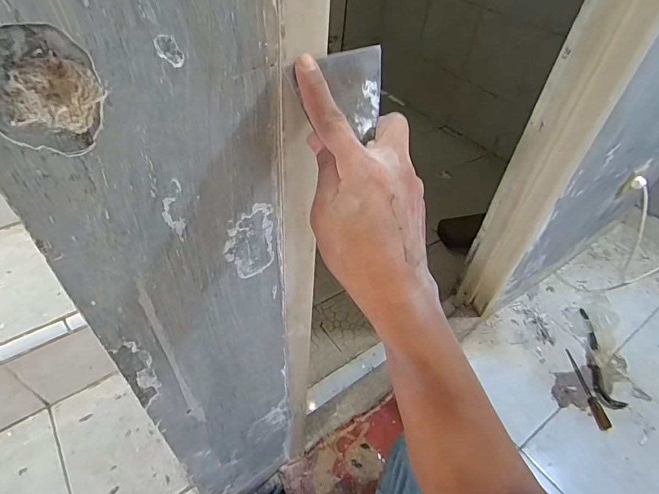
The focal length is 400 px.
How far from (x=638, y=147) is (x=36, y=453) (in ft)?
4.635

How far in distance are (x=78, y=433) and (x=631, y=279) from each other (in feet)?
5.189

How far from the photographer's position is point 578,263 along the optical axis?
1.376 m

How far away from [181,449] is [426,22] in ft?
7.326

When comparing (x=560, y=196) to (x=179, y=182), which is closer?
(x=179, y=182)

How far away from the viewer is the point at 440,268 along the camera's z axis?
1.479 meters

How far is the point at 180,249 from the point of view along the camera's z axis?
0.310m

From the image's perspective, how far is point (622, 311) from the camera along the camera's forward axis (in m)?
1.197

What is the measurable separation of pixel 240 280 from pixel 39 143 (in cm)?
20.3

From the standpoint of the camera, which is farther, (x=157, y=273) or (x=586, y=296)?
(x=586, y=296)

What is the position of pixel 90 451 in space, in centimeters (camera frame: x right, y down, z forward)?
(-42.4, 36.1, 70.3)

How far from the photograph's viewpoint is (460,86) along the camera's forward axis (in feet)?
6.712

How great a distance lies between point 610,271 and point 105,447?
59.95 inches

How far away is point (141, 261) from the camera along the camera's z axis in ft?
0.965

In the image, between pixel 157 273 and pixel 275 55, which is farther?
pixel 157 273

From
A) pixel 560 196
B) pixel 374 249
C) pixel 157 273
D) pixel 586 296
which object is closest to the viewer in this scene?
pixel 374 249

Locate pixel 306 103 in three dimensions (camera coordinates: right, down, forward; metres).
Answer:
(-0.015, -0.096, 0.265)

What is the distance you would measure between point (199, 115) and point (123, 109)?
0.045m

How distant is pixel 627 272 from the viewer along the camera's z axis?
1.331m

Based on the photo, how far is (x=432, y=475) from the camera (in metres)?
0.308

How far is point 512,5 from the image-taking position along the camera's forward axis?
156.3 centimetres

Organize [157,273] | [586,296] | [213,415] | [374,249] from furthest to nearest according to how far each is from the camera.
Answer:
[586,296] → [213,415] → [157,273] → [374,249]

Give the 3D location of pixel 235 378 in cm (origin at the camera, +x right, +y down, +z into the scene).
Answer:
(-11.5, 16.1, 48.9)
